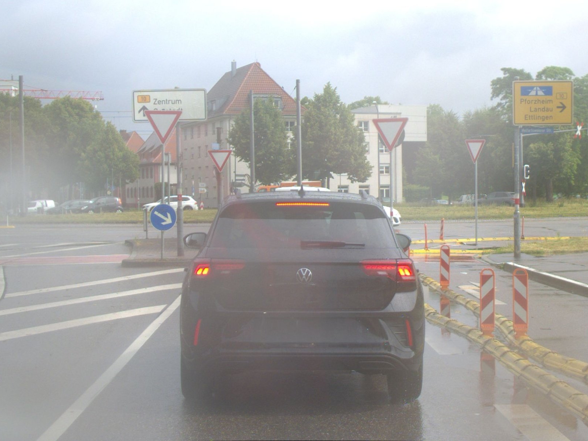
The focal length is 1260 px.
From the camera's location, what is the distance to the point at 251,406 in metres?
8.59

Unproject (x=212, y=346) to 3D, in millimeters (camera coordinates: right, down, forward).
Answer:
(-547, 844, 8508)

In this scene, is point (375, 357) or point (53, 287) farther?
point (53, 287)

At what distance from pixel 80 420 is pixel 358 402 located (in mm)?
1894

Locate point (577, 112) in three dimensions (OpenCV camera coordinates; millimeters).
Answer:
(7057, -2679, 31347)

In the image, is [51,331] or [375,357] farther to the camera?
[51,331]

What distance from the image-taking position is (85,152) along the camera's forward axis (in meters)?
27.0

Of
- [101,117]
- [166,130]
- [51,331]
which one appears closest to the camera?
[51,331]

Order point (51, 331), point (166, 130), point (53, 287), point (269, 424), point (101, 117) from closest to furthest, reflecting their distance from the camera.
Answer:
point (269, 424) → point (51, 331) → point (53, 287) → point (166, 130) → point (101, 117)

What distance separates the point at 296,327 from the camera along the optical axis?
27.9ft

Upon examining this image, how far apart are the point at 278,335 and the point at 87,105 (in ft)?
76.0

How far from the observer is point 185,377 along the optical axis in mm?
8546

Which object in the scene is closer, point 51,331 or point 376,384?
point 376,384

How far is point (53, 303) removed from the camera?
59.8 feet

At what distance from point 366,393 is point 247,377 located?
814 millimetres

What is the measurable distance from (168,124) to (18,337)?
1381 centimetres

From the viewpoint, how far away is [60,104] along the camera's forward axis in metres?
31.0

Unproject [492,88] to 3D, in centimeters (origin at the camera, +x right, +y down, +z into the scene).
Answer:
(499, -328, 3158)

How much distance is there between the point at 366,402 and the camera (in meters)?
8.61

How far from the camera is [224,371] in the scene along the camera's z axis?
338 inches

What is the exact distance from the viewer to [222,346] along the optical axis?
8588 mm

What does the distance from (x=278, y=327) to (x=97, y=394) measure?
1.82m

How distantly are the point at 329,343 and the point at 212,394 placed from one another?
0.87m
